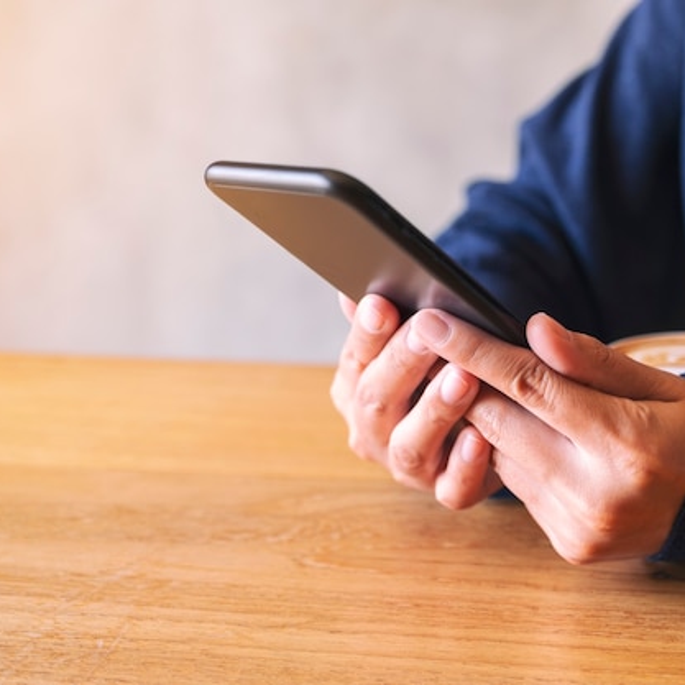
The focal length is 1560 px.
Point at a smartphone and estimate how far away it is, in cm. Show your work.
Position in the image: (355, 240)
Endpoints: (211, 165), (526, 342)
Size in the image = sqrt((526 - 211)^2 + (342 - 165)^2) = 361 px
Real size ≈ 13.0 cm
Distance from the camera = focal length * real size / size in the image = 1560 * 13.0 / 361 = 56.2 cm
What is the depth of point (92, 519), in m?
0.683
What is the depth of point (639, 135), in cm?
97.0
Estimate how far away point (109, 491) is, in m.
0.717
